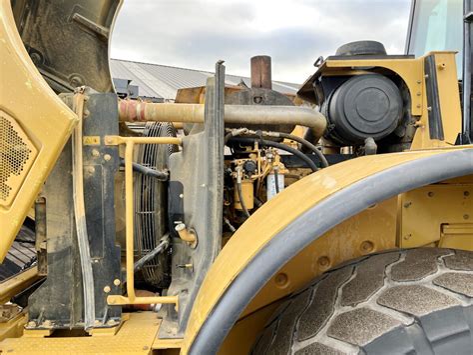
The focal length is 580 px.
**For the log: distance between the hydraulic hose at column 286, row 137 and the metal frame at column 131, row 220? [m] A rough figure will do. Reply in plain English.**
Around 1.0 m, point to point.

**Okay, and how long is the metal frame at column 131, row 220? [m] A rough figure will do. Reply in plain English.**
That's around 0.8 m.

**the hydraulic hose at column 286, row 137 or the vertical metal pipe at column 129, row 220 nearer to camera
Reply in plain English.**
It looks like the vertical metal pipe is nearer.

**Could a parallel gripper set to 0.06 m close around the black rubber hose at column 278, row 147? Reply YES or NO.**
YES

**I need the length of the vertical metal pipe at column 129, row 220. [m] A rough figure will do. Reply in plain English.**
close to 0.7 m

**Is the black rubber hose at column 278, row 147 nearer the camera than the metal frame at column 131, row 220, or is it the reverse? Reply in plain English.**
The metal frame.

**Would the vertical metal pipe at column 129, row 220 go between two walls 0.05 m apart? Reply YES or NO.**
YES

